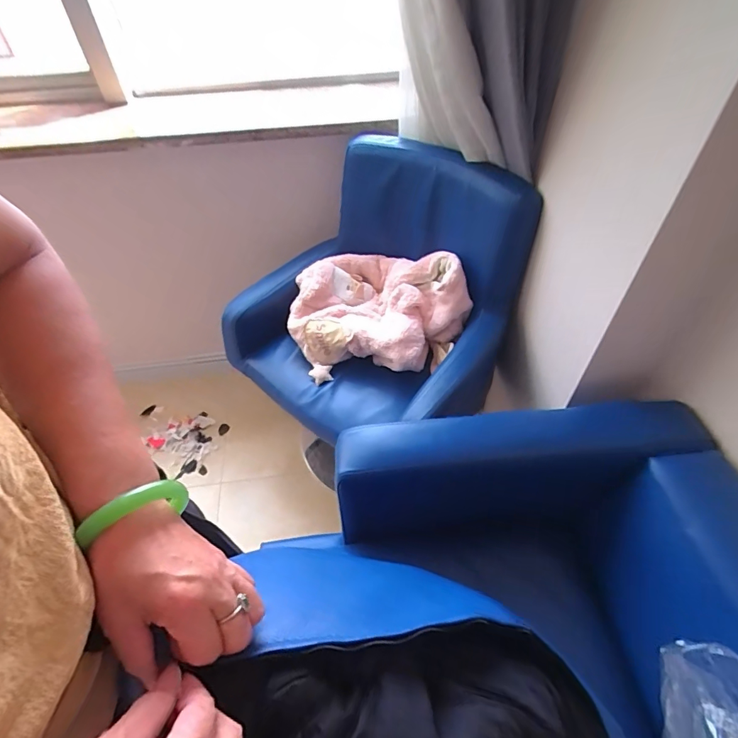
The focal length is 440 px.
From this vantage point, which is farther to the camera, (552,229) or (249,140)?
(249,140)

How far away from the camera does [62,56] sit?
3.599ft

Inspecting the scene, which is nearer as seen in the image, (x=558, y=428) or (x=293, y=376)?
(x=558, y=428)

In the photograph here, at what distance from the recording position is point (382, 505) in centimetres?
77.3

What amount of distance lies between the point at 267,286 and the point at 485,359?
1.967 feet

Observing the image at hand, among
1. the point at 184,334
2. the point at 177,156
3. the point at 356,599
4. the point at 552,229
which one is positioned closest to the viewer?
the point at 356,599

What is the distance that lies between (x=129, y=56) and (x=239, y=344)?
2.754 feet

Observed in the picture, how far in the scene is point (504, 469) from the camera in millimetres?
734

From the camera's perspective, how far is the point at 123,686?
0.309 meters

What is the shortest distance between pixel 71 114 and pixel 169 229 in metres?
0.381

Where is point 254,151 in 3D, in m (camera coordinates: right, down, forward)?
(-0.304, -0.576, 1.152)

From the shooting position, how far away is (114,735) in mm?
228

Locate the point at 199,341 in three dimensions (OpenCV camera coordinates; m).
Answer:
(-0.635, -0.106, 1.632)

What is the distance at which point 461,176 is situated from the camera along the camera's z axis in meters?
0.959

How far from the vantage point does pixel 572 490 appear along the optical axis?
2.342ft

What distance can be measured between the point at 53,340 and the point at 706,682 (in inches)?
30.99

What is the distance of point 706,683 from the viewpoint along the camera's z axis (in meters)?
0.539

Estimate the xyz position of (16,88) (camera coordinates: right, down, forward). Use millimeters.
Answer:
(-938, -745, 1152)

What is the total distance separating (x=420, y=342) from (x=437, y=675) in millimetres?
730

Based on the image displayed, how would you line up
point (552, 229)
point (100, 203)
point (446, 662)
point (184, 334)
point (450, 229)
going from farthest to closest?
point (184, 334), point (100, 203), point (450, 229), point (552, 229), point (446, 662)

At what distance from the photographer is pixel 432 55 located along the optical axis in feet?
2.579

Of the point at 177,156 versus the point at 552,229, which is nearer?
the point at 552,229

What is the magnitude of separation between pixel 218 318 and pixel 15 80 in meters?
0.821
